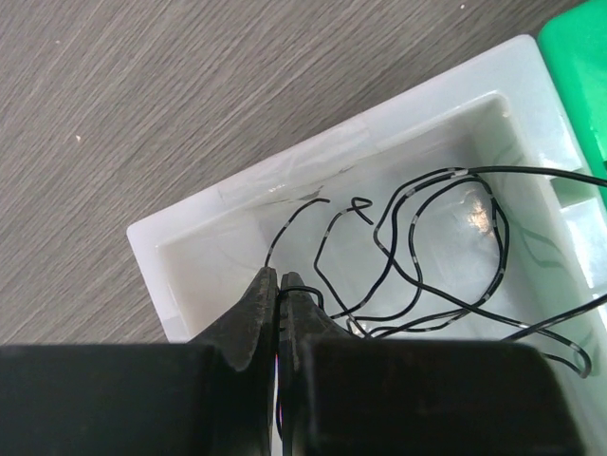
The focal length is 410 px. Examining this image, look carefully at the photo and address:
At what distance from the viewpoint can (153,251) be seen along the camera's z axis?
0.124 meters

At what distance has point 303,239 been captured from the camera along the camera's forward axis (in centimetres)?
18.8

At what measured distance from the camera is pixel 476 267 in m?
0.169

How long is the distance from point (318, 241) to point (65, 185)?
0.505ft

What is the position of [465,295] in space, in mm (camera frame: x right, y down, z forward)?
(66, 28, 171)

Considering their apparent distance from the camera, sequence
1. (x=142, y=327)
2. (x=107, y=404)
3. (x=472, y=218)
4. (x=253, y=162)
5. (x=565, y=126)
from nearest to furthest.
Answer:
(x=107, y=404), (x=565, y=126), (x=472, y=218), (x=253, y=162), (x=142, y=327)

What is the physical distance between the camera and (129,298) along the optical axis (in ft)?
0.741

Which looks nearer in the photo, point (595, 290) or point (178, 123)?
point (595, 290)

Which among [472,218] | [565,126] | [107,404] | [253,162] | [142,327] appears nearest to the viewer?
[107,404]

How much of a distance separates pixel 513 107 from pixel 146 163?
0.177m

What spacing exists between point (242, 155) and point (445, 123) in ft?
0.384

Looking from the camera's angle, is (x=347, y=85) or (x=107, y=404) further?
(x=347, y=85)

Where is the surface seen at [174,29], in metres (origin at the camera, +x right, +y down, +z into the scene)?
(-0.064, -0.098, 0.200)

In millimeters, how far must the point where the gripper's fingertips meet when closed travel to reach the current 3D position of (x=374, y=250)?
51

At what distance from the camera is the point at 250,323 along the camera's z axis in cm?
9.4

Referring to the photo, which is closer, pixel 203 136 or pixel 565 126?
pixel 565 126

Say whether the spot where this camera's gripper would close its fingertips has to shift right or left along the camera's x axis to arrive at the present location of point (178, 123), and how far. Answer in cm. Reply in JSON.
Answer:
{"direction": "left", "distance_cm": 5.3}

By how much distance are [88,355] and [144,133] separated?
199 mm

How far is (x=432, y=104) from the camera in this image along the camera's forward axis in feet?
0.318

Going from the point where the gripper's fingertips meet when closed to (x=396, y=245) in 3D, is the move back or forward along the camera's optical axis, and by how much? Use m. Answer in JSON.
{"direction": "forward", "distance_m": 0.027}

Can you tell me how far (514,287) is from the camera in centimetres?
16.5

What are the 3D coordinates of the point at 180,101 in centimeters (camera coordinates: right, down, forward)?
(-6.2, -6.3, 20.3)

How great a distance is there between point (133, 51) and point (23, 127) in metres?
0.089

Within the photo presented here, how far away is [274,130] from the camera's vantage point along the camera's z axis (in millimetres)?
190

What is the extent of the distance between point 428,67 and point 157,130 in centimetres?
13.3

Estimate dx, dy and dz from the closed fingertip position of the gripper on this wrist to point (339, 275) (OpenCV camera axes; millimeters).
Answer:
(26, 3, 35)

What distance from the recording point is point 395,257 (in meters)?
0.177
